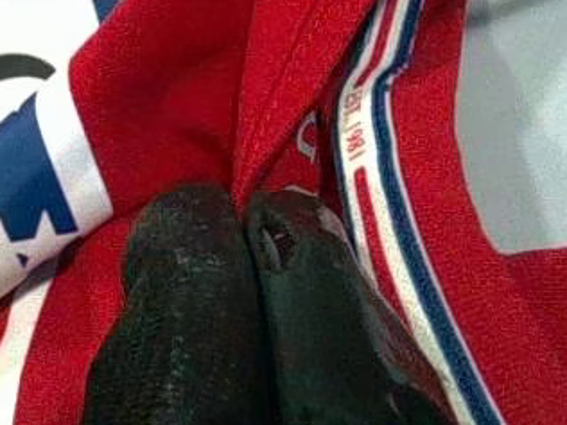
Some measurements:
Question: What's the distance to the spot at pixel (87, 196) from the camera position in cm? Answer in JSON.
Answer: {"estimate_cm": 11.0}

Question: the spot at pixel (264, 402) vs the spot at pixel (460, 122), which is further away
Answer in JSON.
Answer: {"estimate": "spot at pixel (460, 122)"}

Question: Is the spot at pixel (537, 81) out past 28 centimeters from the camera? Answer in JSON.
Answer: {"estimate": false}

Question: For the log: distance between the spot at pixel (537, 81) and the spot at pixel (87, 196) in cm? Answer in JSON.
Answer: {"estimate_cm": 7.6}

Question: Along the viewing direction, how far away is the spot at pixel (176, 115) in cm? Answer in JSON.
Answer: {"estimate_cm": 11.8}

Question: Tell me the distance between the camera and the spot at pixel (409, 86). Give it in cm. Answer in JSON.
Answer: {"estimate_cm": 11.5}

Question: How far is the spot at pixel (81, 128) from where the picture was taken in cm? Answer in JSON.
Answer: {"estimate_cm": 10.7}

